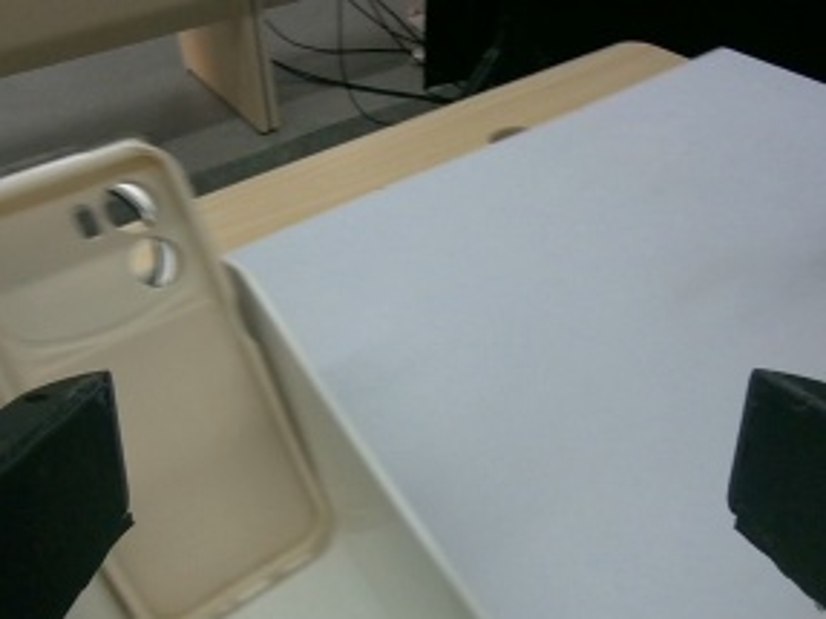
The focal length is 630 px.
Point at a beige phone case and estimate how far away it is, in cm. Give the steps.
Position in the image: (73, 263)
Opposite edges: (31, 167), (239, 601)
Span in the image = √((239 - 31)² + (601 - 167)²) = 481 px
Actual span ≈ 17.7 cm
Depth = focal length × actual span / span in the image = 630 × 17.7 / 481 = 23.2 cm
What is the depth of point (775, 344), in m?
0.34
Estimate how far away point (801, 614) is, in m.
0.24
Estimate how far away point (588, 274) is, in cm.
38.1
